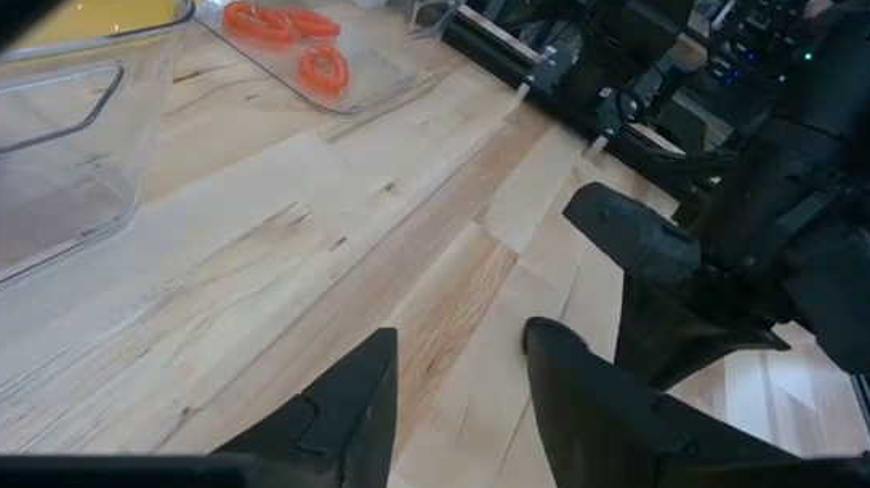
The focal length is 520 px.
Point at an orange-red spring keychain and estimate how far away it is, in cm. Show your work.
Pixel: (322, 61)
Edge pixels: (300, 68), (346, 68)
Size in pixels = 346 - 300 = 46 px
Actual size ≈ 4.0 cm
Distance = focal length * actual size / size in pixels = 520 * 4.0 / 46 = 45.2 cm
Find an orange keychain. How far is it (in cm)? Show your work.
Pixel: (253, 21)
Edge pixels: (223, 11), (294, 35)
Size in pixels = sqrt((294 - 223)^2 + (35 - 11)^2) = 75 px
Actual size ≈ 6.1 cm
Distance = focal length * actual size / size in pixels = 520 * 6.1 / 75 = 42.3 cm
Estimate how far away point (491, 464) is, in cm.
25.2
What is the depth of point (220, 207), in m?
0.290
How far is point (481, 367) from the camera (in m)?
0.292
